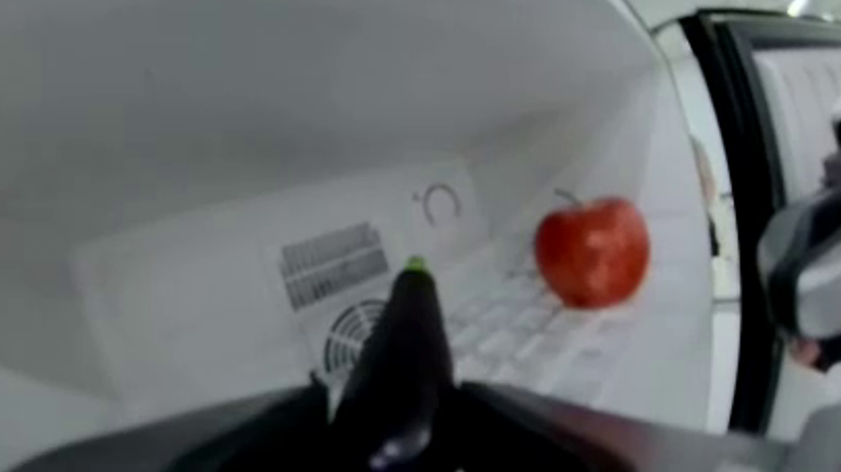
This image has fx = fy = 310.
A grasp on the sticker requires a jaw opening of about 0.05 meters.
The physical length of the sticker comes to roughly 0.08 meters.
By my estimate, the eggplant is 0.09 meters from the camera.
